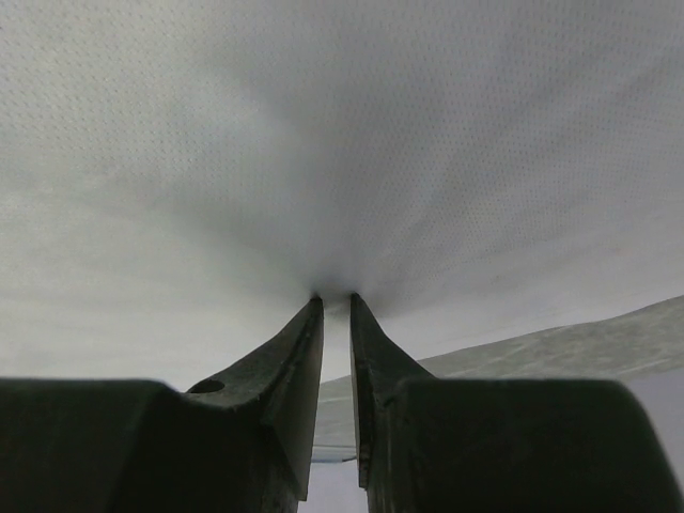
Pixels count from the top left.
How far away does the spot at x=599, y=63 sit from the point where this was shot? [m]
0.081
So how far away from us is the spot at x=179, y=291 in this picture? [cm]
13.6
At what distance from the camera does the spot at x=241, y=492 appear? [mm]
58
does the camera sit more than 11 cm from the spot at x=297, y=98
no
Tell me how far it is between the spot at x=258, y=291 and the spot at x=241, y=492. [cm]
8.7
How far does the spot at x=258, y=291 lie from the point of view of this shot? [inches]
5.5
